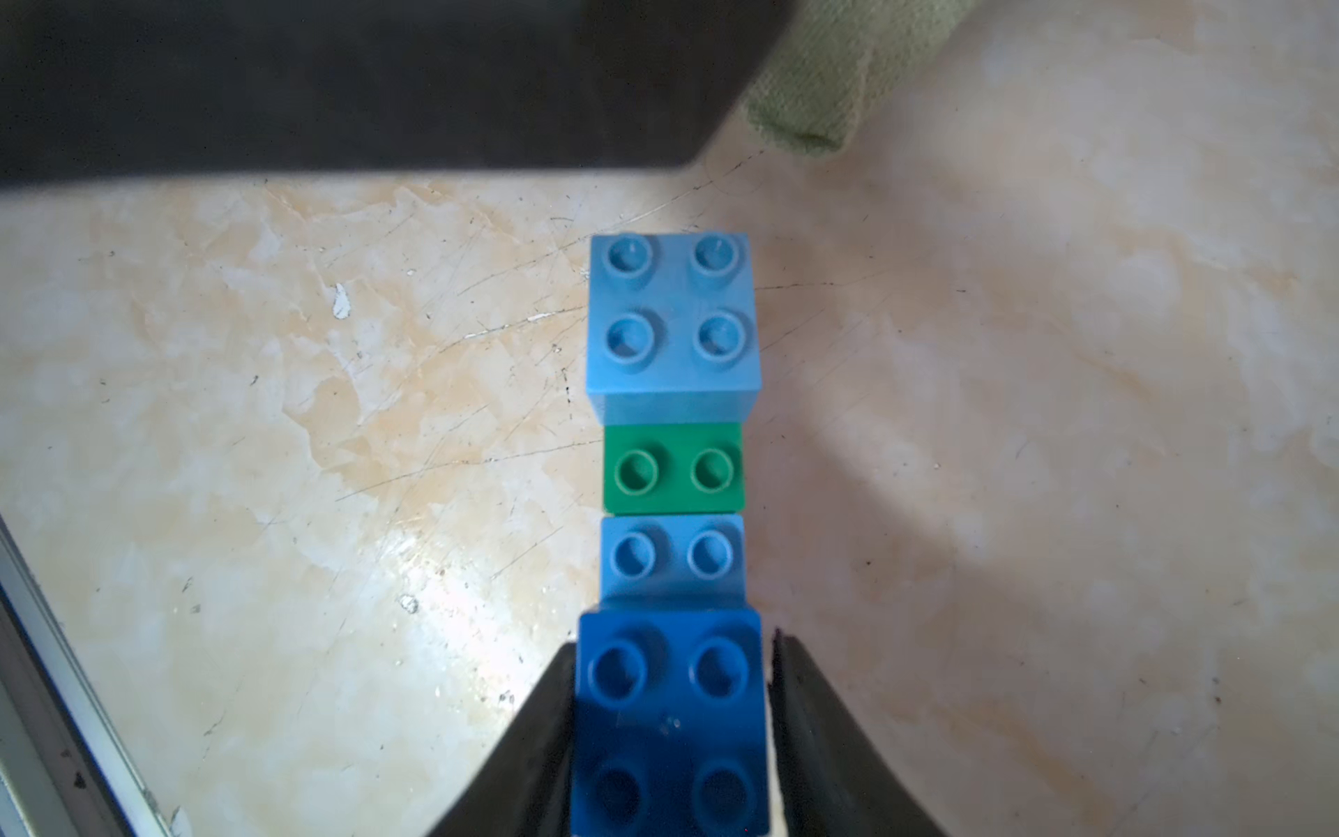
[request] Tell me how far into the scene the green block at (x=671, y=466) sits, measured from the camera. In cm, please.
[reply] Its depth is about 9.9 centimeters.
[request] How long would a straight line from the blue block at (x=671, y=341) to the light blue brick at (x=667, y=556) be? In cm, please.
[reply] Around 4.0 centimeters.
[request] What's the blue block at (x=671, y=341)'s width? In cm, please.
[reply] Around 3.1 centimeters across.
